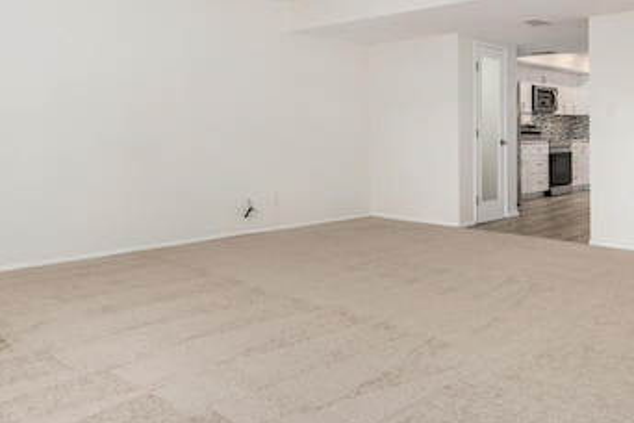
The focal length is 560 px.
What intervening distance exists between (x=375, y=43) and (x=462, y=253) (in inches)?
129

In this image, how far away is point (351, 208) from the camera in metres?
7.21

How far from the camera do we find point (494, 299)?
3.66m

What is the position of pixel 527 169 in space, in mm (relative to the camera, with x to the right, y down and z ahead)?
(3358, -661, 8619)

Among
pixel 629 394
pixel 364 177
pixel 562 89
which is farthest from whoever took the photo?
pixel 562 89

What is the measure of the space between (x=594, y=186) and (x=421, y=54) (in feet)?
8.42

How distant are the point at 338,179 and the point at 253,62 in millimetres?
1809

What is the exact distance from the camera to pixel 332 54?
22.3 ft

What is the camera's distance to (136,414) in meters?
2.39

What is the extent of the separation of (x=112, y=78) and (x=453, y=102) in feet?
11.8

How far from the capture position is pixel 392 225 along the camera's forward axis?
661cm

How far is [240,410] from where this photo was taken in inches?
93.4

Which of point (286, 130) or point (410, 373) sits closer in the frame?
point (410, 373)

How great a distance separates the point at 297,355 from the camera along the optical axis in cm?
290

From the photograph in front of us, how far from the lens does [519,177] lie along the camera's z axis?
8.04 meters

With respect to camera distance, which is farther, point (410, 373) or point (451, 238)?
point (451, 238)

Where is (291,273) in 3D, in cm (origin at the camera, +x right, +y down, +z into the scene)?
(-17, 46, 452)

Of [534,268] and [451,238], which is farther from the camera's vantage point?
[451,238]

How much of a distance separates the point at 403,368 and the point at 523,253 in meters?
2.71

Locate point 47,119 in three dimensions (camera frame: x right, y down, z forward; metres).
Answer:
(-2.20, -0.79, 4.91)

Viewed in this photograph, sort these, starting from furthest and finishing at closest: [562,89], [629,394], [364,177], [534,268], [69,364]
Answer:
[562,89], [364,177], [534,268], [69,364], [629,394]

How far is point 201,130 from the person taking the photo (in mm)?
5806

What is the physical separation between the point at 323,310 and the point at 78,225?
8.75 ft
